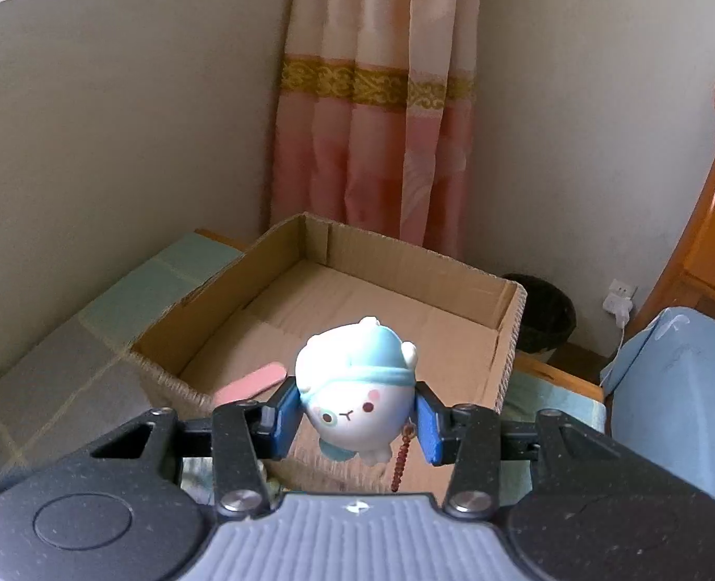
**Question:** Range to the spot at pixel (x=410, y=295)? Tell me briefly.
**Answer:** 41.7 centimetres, roughly.

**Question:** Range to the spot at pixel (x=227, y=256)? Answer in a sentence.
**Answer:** It's about 46.7 centimetres away.

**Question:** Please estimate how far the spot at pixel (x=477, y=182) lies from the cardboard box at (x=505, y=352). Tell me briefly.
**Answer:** Roughly 77.1 centimetres.

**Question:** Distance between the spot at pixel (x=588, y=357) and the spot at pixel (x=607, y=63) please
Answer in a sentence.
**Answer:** I get 87.2 centimetres.

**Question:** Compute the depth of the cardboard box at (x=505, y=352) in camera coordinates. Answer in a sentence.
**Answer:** I'd estimate 30.0 centimetres.

